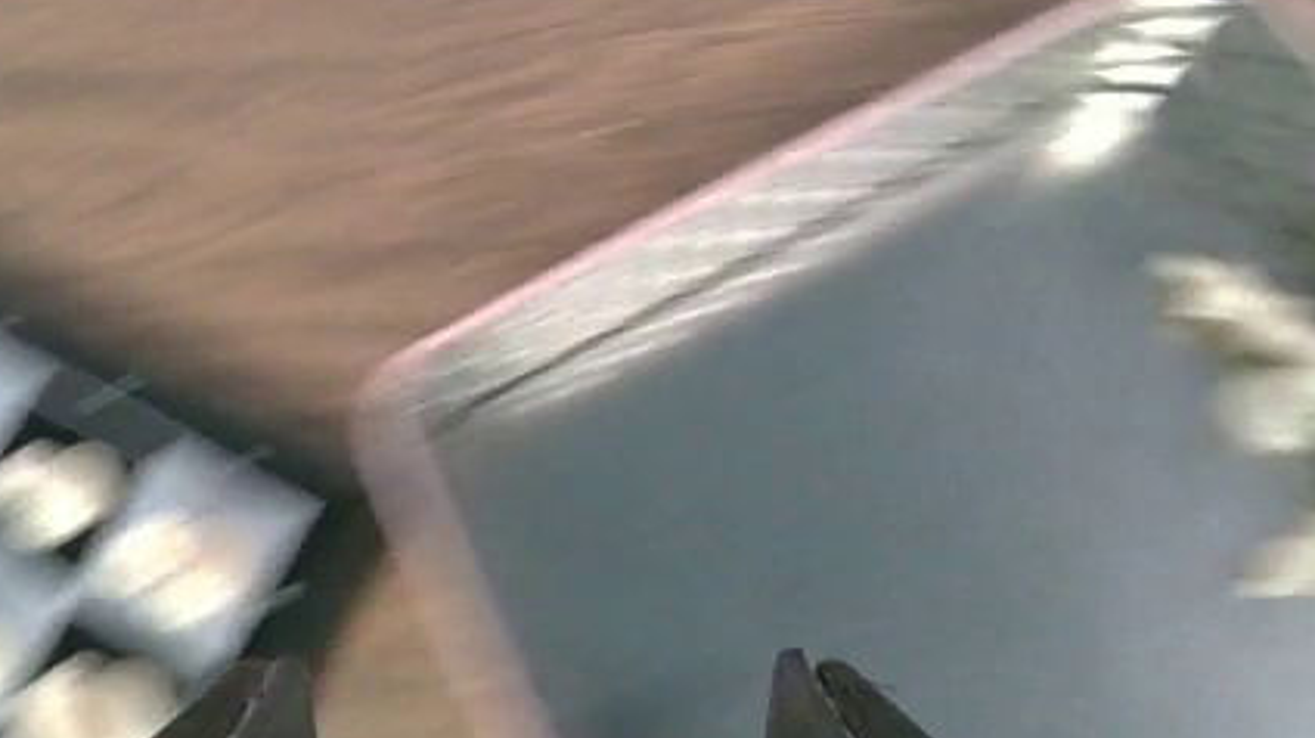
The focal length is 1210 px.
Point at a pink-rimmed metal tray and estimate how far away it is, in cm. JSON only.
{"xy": [866, 407], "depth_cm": 23.6}
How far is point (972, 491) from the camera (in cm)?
22.8
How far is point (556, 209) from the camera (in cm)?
26.1
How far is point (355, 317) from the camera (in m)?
0.258
